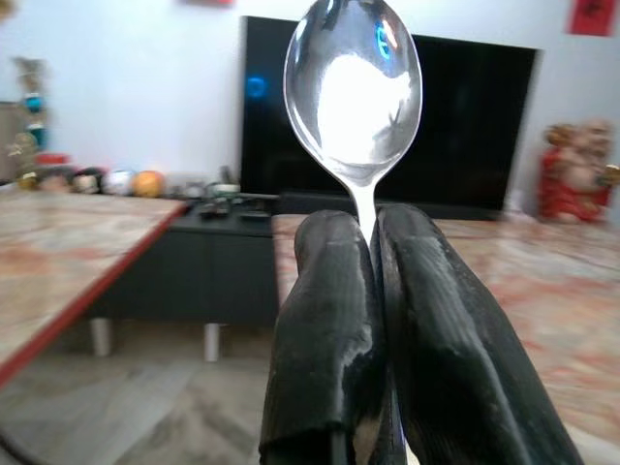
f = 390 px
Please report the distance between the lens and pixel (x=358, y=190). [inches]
4.2in

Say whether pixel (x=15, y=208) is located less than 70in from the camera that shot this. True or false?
True

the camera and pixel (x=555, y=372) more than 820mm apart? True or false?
False

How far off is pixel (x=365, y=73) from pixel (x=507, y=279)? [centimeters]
55.2cm

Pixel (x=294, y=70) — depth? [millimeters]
111mm

